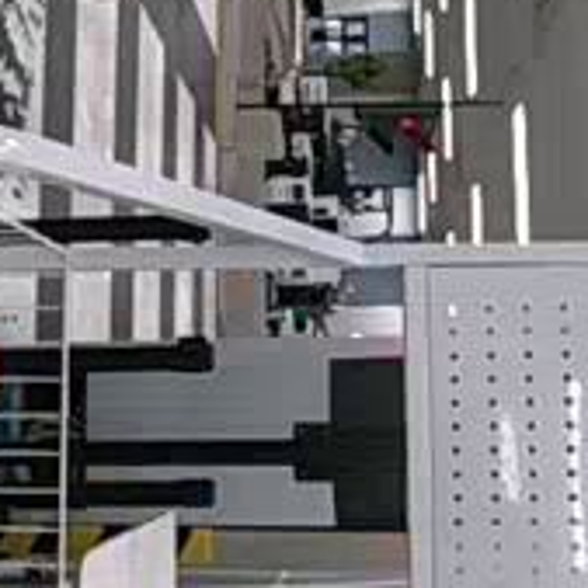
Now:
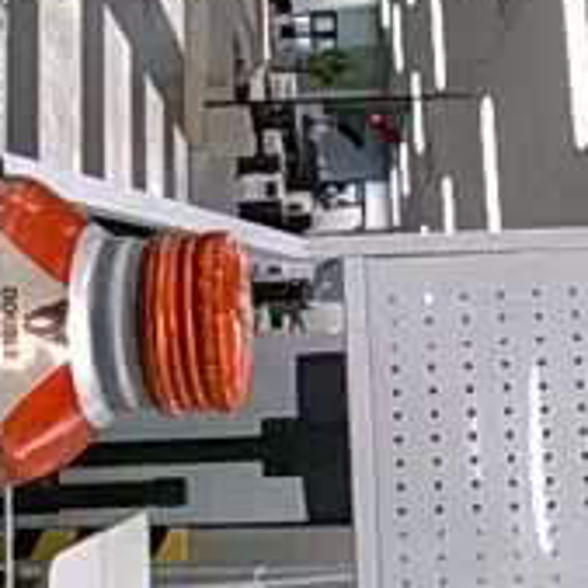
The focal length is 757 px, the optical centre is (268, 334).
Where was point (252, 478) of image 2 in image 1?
[281, 481]
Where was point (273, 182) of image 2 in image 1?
[300, 186]
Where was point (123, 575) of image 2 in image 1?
[150, 576]
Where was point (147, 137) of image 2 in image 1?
[178, 137]
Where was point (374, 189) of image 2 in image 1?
[401, 195]
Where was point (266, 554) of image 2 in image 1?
[292, 558]
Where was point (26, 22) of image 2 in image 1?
[65, 22]
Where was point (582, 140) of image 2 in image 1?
out of view
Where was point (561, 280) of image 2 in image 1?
out of view
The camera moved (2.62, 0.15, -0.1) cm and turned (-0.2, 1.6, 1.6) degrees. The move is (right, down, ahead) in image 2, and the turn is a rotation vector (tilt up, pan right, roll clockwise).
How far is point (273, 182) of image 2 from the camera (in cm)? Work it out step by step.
Same point in image 1: (300, 186)
Lens distortion: small
Corrected for the turn = (300, 186) rotated by (0.2, -1.6, -1.6) degrees = (275, 183)
Parallax in x = 275 - 273 = 2 px, too small to triangulate
Estimated depth: about 817.0 cm
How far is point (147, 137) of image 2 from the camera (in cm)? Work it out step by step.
Same point in image 1: (178, 137)
Lens distortion: small
Corrected for the turn = (178, 137) rotated by (0.2, -1.6, -1.6) degrees = (151, 136)
Parallax in x = 151 - 147 = 4 px, too small to triangulate
Estimated depth: about 503.6 cm
